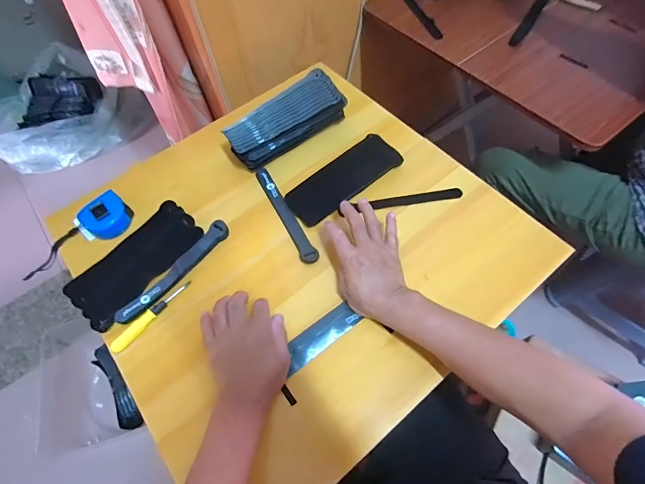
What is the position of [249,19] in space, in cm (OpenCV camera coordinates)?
(-13.8, -42.4, 69.9)

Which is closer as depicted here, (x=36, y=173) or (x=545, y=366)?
(x=545, y=366)

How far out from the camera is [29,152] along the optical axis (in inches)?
49.01

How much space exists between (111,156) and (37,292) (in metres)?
0.552

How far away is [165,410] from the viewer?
0.459 meters

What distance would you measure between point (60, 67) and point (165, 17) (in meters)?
1.124

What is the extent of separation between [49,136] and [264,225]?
1.117m

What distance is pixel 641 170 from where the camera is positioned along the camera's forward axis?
63.6 centimetres

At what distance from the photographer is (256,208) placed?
596 millimetres

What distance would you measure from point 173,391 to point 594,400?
0.459 m

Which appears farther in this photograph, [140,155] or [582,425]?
[140,155]

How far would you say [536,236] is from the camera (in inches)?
21.50

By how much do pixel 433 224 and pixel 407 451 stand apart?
0.333 m

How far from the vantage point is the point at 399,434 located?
1.625ft

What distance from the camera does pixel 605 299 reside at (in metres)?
0.902

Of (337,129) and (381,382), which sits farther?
(337,129)

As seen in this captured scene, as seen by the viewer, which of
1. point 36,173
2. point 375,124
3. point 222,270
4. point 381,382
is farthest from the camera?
point 36,173

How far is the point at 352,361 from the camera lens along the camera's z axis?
0.471 m

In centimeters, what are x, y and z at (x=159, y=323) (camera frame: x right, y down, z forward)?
(-22.7, 11.4, 51.2)

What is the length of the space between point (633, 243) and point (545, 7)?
0.542m

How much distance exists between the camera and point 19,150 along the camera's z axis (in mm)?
1237

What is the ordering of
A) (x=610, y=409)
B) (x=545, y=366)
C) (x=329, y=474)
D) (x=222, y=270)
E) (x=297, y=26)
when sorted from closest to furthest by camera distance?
(x=610, y=409) → (x=545, y=366) → (x=329, y=474) → (x=222, y=270) → (x=297, y=26)

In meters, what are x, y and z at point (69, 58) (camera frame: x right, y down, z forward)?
(-1.042, -0.756, 1.511)
